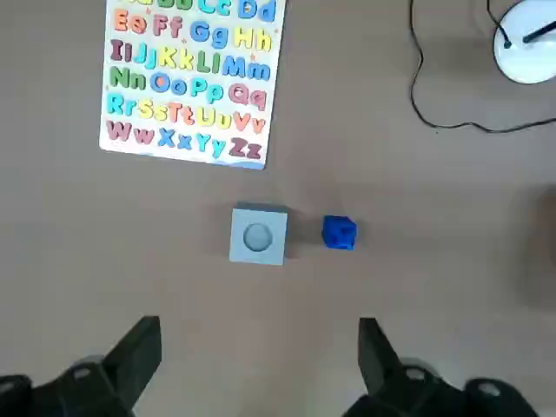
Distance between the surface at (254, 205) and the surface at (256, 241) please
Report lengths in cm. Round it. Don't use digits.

seven centimetres

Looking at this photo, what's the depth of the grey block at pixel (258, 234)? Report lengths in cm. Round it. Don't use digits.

fifty-seven centimetres

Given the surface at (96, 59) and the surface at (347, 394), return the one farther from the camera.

the surface at (347, 394)

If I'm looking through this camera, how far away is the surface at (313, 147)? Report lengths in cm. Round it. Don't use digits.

sixty-one centimetres

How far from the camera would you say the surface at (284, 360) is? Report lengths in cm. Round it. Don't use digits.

sixty-eight centimetres

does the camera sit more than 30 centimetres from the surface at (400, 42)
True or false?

true

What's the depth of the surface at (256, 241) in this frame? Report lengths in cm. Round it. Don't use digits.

fifty-seven centimetres

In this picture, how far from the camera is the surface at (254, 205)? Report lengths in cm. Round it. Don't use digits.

sixty-one centimetres

